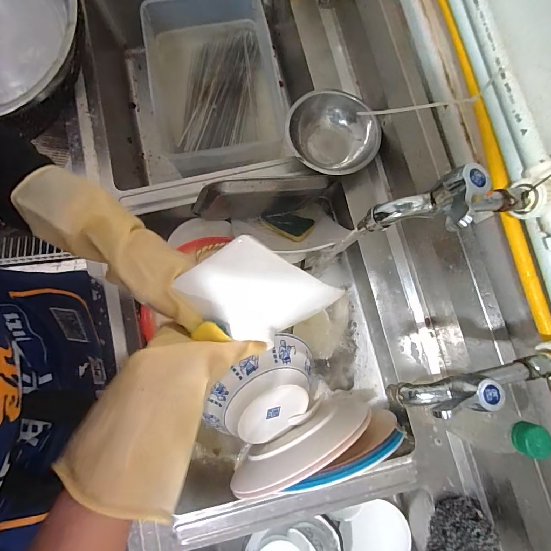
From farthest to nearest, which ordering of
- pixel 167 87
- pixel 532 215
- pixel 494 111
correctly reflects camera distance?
pixel 167 87, pixel 494 111, pixel 532 215

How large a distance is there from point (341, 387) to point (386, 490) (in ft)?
0.586

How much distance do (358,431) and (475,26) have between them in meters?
0.543

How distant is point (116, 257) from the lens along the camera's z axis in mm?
330

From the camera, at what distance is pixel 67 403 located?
34.2 cm

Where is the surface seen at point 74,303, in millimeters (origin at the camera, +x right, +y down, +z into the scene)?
(-282, 39, 448)

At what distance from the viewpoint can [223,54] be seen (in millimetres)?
819

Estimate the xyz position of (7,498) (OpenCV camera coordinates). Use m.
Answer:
(-0.265, 0.220, 0.316)

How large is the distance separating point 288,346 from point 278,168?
0.326 metres

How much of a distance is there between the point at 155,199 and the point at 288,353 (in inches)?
14.31

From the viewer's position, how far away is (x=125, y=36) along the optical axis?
0.816 meters

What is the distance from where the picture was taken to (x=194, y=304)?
0.354m

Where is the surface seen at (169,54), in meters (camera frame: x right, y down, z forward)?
(-0.266, -0.555, 0.801)

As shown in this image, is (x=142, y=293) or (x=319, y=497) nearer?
(x=142, y=293)

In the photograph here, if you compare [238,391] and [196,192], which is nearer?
[238,391]

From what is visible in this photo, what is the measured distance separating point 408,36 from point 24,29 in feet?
2.244

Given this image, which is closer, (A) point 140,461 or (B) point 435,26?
(A) point 140,461

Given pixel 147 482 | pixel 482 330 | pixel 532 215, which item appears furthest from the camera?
pixel 482 330

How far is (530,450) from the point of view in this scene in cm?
31.7

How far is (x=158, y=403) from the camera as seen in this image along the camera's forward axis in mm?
277

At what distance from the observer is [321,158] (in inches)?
23.79

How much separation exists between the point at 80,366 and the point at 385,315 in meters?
0.469

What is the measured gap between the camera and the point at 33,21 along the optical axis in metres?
0.593
